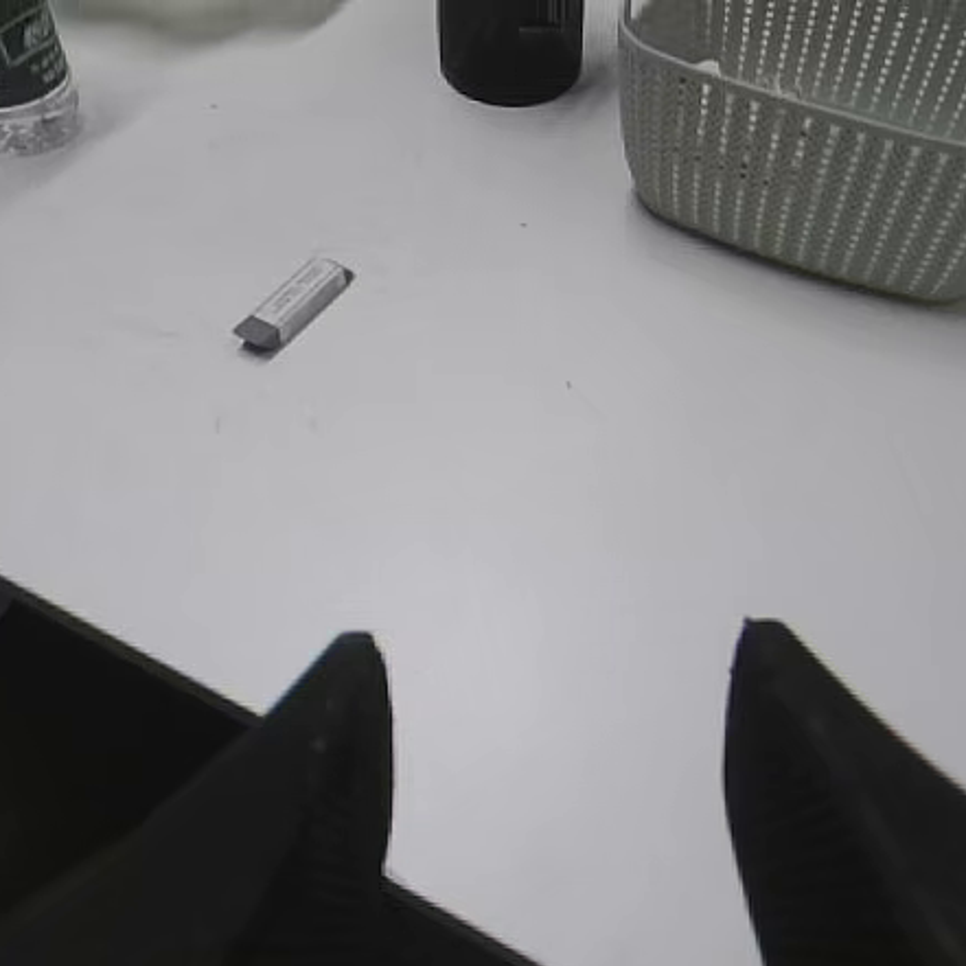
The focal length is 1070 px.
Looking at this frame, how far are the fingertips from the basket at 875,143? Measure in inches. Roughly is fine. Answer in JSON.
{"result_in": 14}
